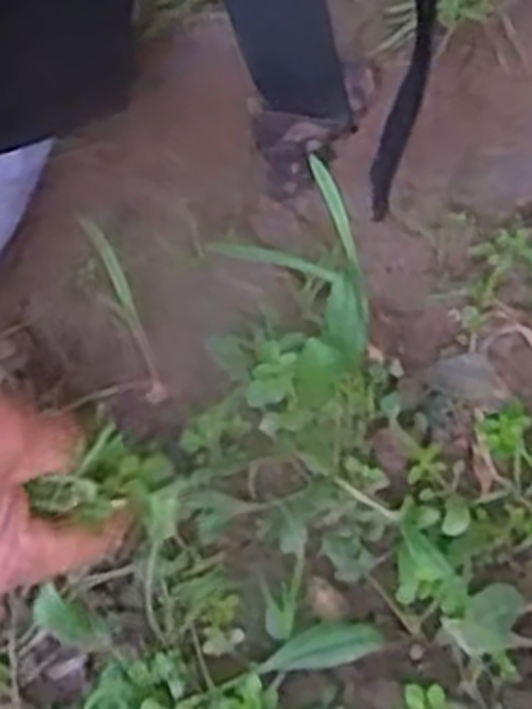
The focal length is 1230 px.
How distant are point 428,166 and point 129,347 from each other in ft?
0.514

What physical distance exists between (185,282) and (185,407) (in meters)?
0.055

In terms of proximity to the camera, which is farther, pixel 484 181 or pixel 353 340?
pixel 484 181

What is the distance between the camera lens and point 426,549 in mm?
487

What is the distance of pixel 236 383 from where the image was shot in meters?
0.538

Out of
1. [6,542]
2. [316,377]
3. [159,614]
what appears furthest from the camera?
[159,614]

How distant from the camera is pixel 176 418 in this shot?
54.2cm

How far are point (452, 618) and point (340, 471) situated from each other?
0.077 metres

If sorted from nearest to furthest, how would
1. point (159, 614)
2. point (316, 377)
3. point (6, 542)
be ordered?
point (6, 542) < point (316, 377) < point (159, 614)

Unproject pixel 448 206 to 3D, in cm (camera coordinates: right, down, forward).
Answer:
(8.2, -6.7, 54.9)

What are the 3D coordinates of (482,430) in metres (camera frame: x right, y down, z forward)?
(0.092, 0.032, 0.524)

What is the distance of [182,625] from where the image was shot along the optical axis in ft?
1.673

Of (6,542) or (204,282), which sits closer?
(6,542)

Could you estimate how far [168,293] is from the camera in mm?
546

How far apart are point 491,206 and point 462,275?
34 mm

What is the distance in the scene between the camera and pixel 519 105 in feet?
1.819

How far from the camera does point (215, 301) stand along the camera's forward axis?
54.4 centimetres

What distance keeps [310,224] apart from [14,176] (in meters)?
0.135

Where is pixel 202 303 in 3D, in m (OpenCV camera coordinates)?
(-0.028, -0.023, 0.546)

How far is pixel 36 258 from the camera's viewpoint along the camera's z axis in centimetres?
54.3

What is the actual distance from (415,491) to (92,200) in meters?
0.191

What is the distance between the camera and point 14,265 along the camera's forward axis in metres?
0.543
